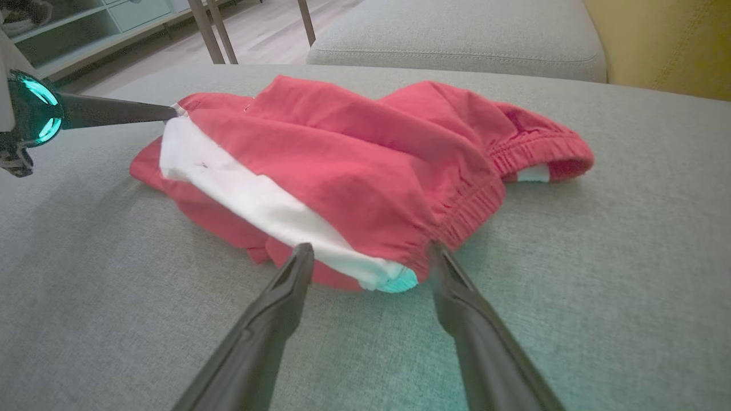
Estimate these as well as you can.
> Depth reading at the elastic waistband at (469, 211), in cm?
12.8
> Depth check: which is nearer the camera, point (267, 159) or point (227, 350)?
point (227, 350)
> Camera-to-point (251, 348) range, in cm?
6.6
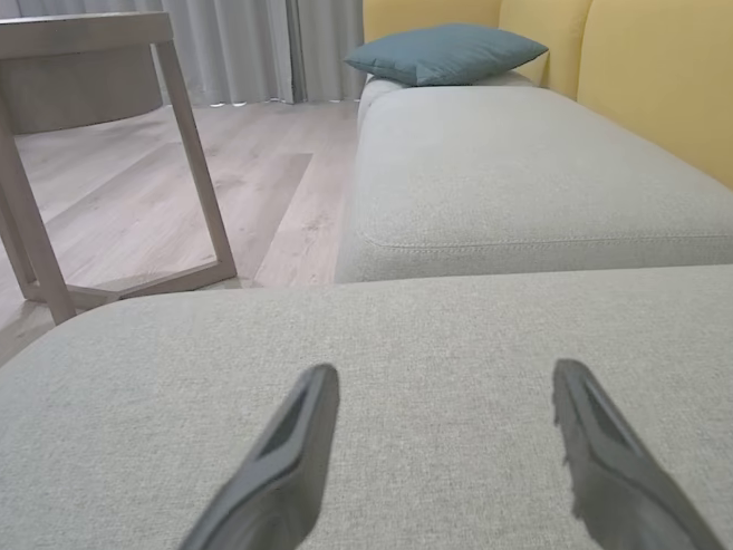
> Depth reading at the blue pillow at (443, 52), in cm?
164.6
> Depth check: which is nearer the camera, point (404, 60) or the wooden side table at (30, 107)?
wooden side table at (30, 107)
> Camera-to-point (295, 140) range, in cm?
271.6
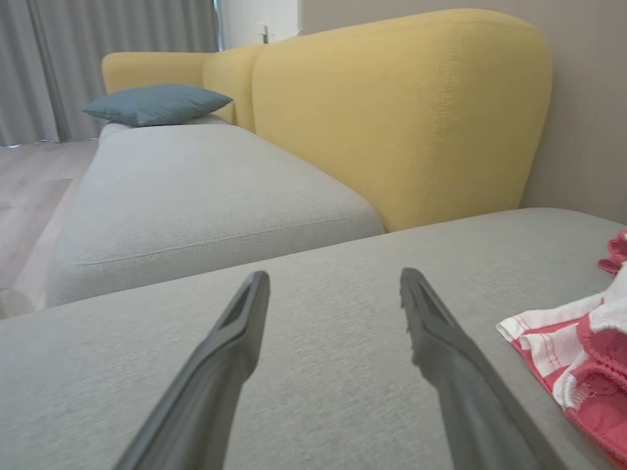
> Depth reading at the yellow backrest at (400, 114), in cm?
60.9
> Depth check: which is nearer the camera, point (65, 76) or the blue cushion at (159, 103)?
blue cushion at (159, 103)
> Camera-to-point (493, 390) range, in cm?
6.1
